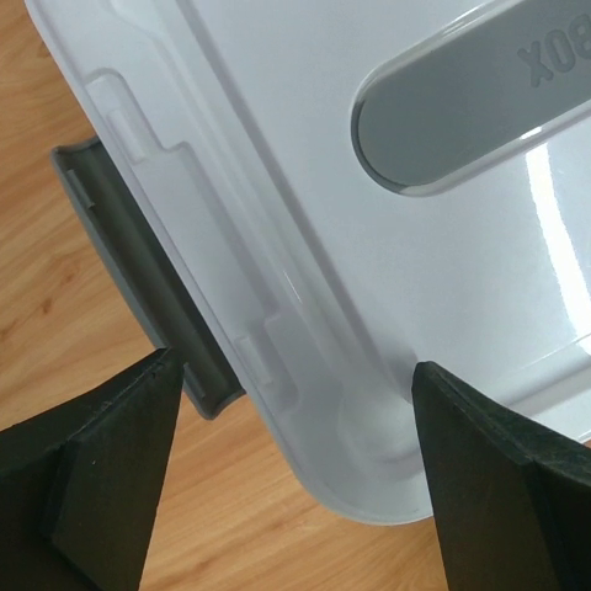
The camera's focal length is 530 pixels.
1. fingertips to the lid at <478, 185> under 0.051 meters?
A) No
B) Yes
A
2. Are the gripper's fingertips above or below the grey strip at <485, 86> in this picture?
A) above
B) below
B
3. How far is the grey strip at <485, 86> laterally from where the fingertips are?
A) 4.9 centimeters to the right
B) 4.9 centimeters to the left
A
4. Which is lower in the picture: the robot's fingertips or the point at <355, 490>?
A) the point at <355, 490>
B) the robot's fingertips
A
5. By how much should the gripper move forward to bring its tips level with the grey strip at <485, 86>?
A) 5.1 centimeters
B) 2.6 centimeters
A
